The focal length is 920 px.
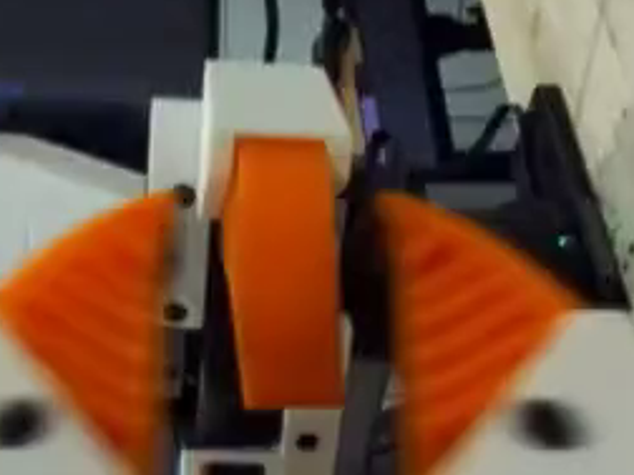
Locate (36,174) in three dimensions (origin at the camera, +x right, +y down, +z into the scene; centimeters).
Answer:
(-10.0, -2.2, 32.1)

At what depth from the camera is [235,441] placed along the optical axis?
0.318 metres

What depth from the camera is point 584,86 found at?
45.8 centimetres

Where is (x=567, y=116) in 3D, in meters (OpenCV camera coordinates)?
(0.128, -0.063, 0.479)

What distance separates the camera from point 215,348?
0.295 metres

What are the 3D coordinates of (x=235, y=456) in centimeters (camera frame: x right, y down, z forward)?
(-2.9, 7.5, 32.2)

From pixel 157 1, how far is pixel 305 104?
156.37 inches

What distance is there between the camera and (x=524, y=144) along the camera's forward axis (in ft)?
1.689

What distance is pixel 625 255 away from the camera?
1.375 feet

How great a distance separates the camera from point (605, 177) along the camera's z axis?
0.436 metres

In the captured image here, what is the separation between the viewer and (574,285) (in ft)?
1.405

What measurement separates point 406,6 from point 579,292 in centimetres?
60.6

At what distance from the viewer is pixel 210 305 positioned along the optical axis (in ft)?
0.944

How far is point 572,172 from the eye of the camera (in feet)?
1.494

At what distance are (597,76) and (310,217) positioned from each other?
294 millimetres
